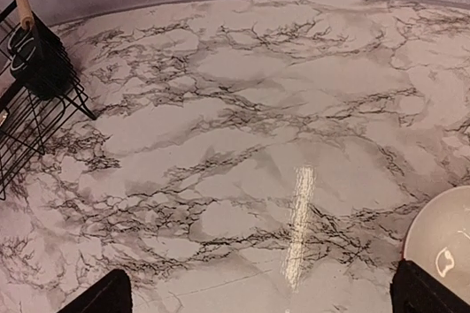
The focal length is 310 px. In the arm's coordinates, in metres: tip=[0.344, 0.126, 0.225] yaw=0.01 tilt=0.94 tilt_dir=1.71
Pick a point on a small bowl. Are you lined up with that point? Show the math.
Small bowl: pixel (469, 238)
Going straight down, the gripper lands at: (297, 282)
Gap right in the image ≈ 0.171 m
Gap up in the image ≈ 0.019 m
Image right, in the arm's axes = (cos(yaw), sin(yaw)) = (cos(0.01), sin(0.01)) = (1.000, 0.010)
Image up, in the arm's axes = (-sin(yaw), cos(yaw)) = (-0.010, 1.000)
Move = gap right × image right + gap up × image up = 0.171 × (1.000, 0.010) + 0.019 × (-0.010, 1.000) = (0.171, 0.021) m
Goal = tip + move = (0.344, 0.126) + (0.171, 0.021) = (0.515, 0.147) m
Length of the move = √(0.171² + 0.021²) = 0.172 m
Lined up (within 0.02 m)? 0.172 ≥ 0.02, so no
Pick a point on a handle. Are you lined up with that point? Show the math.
Handle: pixel (25, 11)
Going straight down, the gripper lands at: (297, 282)
Gap right in the image ≈ -0.295 m
Gap up in the image ≈ 0.275 m
Image right, in the arm's axes = (cos(yaw), sin(yaw)) = (cos(0.01), sin(0.01)) = (1.000, 0.010)
Image up, in the arm's axes = (-sin(yaw), cos(yaw)) = (-0.010, 1.000)
Move = gap right × image right + gap up × image up = -0.295 × (1.000, 0.010) + 0.275 × (-0.010, 1.000) = (-0.298, 0.272) m
Goal = tip + move = (0.344, 0.126) + (-0.298, 0.272) = (0.046, 0.398) m
Length of the move = √((-0.298)² + 0.272²) = 0.403 m
Lined up (within 0.02 m)? 0.403 ≥ 0.02, so no
